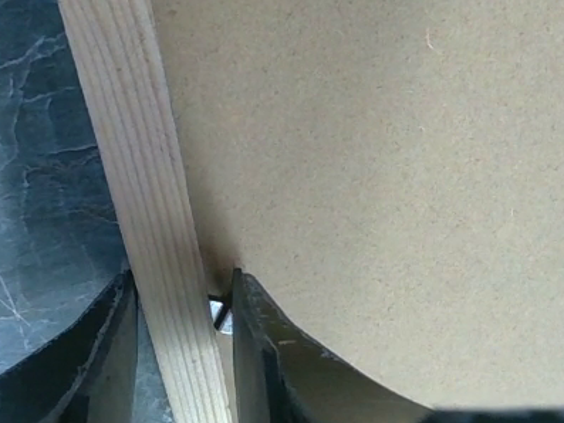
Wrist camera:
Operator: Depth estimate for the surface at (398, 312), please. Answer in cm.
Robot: 18.2 centimeters.
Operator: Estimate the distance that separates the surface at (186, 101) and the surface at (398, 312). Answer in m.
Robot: 0.091 meters.
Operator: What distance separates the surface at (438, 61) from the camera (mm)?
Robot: 143 millimeters.
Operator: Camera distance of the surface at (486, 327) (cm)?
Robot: 19.6 centimeters.
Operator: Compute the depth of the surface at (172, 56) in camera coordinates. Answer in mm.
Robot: 125 millimeters.
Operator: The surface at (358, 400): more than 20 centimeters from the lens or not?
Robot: No.
